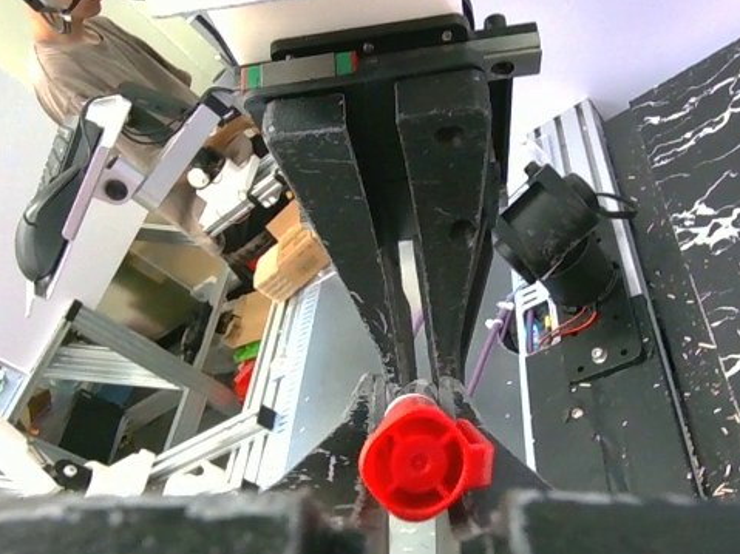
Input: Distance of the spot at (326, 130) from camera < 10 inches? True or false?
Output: True.
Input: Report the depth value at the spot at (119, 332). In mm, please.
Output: 2312 millimetres.
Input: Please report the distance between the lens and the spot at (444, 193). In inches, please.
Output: 6.3 inches.
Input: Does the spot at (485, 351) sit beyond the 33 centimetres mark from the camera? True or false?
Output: True.
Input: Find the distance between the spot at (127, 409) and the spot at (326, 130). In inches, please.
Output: 112.0 inches.
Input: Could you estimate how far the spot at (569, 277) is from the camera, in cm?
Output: 51.3 centimetres.
